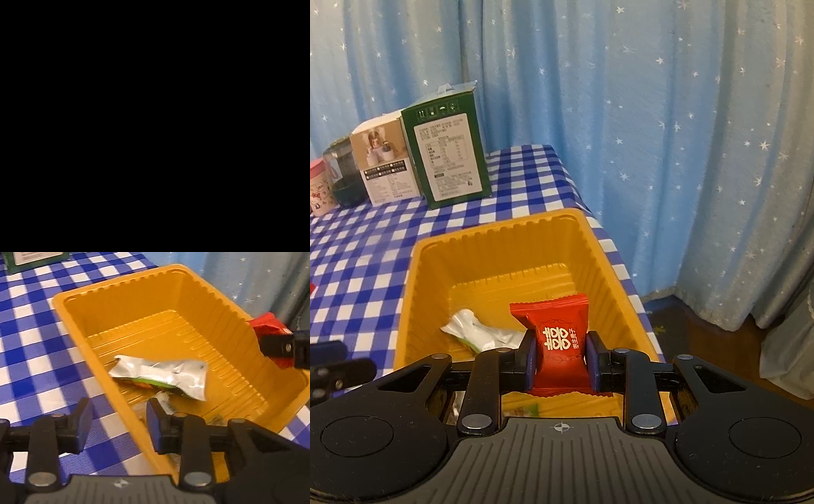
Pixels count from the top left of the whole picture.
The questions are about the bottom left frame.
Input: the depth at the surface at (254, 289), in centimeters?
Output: 102.7 centimeters.
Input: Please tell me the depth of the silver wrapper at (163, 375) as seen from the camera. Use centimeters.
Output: 29.1 centimeters.
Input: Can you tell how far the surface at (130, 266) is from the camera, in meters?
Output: 0.459 meters.
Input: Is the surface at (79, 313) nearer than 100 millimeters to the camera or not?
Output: No.
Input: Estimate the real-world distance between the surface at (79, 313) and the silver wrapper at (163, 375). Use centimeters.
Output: 13.1 centimeters.
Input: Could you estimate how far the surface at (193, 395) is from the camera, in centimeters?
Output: 28.3 centimeters.
